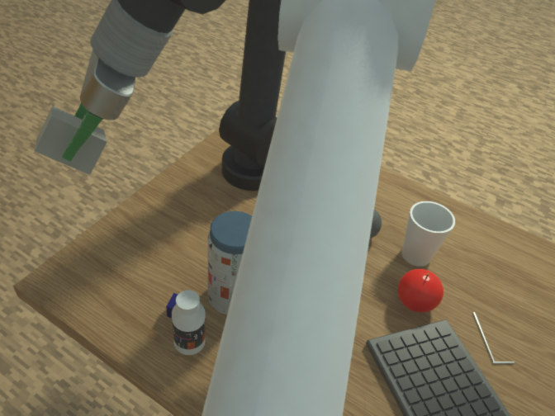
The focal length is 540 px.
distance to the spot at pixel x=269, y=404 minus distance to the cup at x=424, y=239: -61.8 centimeters.
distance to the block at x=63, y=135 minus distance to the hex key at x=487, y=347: -16.7 centimeters.
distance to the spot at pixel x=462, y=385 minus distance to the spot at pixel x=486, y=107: -175.4 centimeters.
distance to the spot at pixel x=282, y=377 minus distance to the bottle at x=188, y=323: -46.1 centimeters.
